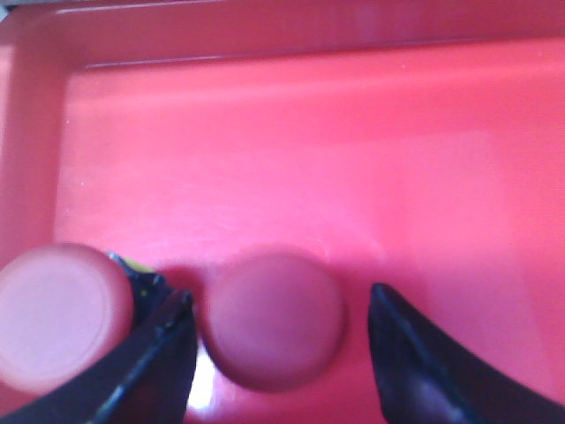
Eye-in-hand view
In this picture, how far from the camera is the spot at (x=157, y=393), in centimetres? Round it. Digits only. 8
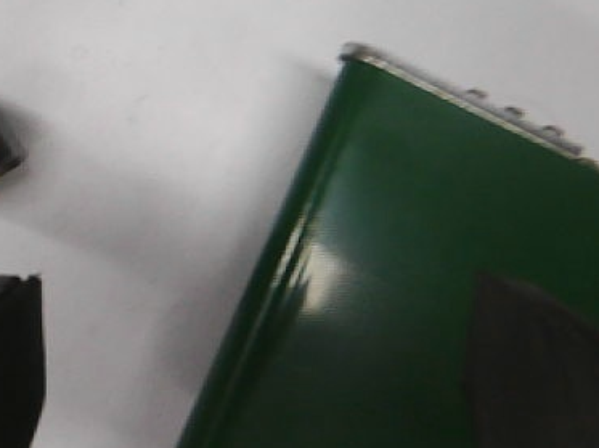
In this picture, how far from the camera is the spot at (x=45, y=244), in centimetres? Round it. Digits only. 30
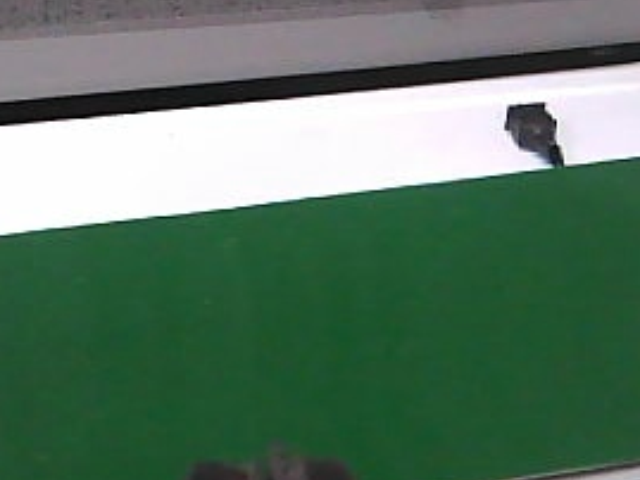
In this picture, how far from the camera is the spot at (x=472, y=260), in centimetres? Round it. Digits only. 43
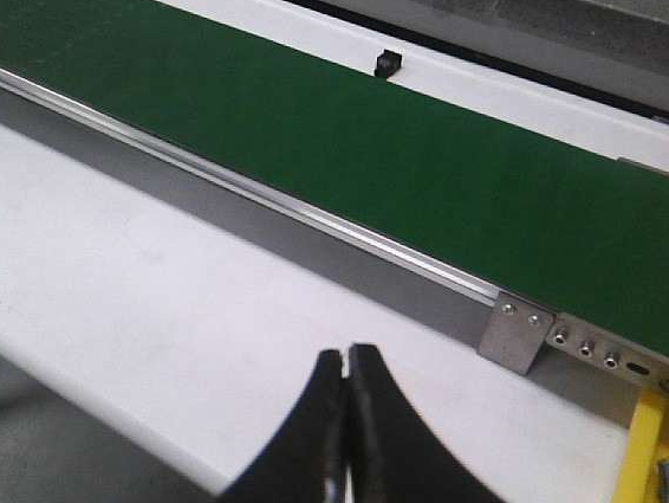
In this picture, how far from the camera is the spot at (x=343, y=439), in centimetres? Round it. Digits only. 9
